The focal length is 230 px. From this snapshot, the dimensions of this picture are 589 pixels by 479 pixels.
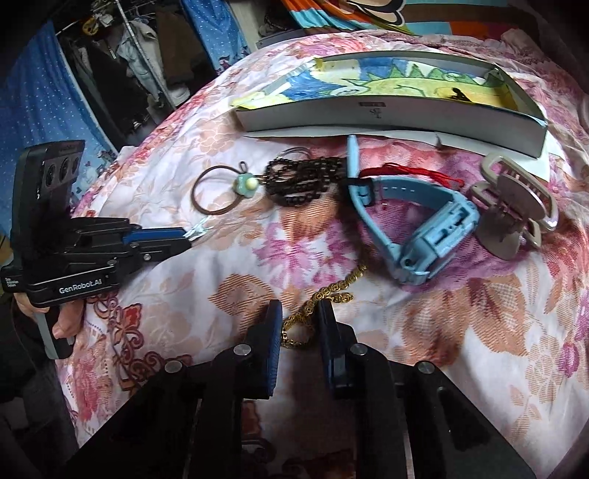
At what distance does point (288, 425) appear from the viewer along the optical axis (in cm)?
7.7

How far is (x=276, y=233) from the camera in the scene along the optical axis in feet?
0.446

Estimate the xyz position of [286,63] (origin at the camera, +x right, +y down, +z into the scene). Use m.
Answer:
(-0.018, -0.372, 0.342)

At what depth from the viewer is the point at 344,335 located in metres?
0.088

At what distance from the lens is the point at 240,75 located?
0.381 m

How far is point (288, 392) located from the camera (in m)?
0.088

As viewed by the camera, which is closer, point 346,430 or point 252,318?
point 346,430

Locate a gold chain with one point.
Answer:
(331, 291)

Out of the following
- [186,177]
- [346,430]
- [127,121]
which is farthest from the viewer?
[127,121]

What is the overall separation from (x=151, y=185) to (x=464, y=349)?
34.7 cm

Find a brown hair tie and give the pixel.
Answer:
[213, 191]

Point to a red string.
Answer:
[405, 171]

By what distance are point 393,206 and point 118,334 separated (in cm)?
20.8

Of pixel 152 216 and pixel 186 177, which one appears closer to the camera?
pixel 152 216

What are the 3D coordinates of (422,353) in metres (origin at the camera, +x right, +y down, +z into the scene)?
(0.057, 0.047, 0.082)

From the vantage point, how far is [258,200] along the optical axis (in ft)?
0.684

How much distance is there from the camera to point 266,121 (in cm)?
23.7

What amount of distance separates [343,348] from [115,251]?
0.158m

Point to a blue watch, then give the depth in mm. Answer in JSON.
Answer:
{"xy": [434, 235], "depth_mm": 85}

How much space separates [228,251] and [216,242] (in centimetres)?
1.5

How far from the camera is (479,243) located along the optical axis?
0.329 feet
